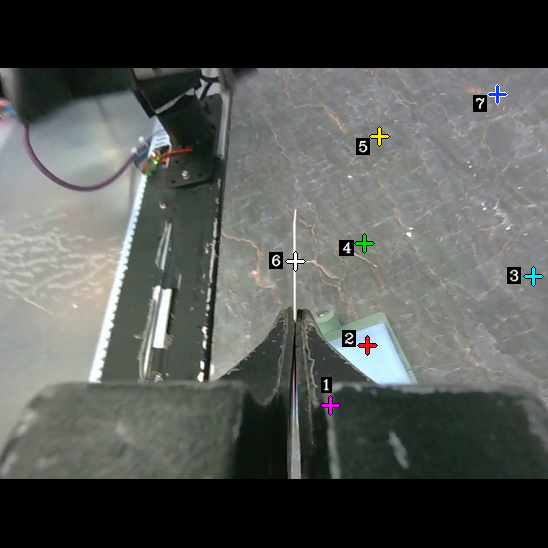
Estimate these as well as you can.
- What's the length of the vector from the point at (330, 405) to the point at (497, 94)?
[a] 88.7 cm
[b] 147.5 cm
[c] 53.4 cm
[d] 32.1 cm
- [c]
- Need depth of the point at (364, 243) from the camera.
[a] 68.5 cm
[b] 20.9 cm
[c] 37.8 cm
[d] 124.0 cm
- [c]
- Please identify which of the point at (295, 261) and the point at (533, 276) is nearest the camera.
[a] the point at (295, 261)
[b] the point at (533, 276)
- [b]
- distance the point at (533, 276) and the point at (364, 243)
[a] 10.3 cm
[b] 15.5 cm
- [b]
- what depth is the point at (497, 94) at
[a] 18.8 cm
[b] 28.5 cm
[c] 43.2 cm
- [c]
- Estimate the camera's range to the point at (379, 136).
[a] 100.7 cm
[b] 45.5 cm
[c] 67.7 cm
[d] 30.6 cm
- [b]
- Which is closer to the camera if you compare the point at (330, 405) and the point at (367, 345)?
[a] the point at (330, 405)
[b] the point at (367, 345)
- [a]
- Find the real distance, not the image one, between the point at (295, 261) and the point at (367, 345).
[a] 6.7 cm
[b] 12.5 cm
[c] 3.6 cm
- [b]
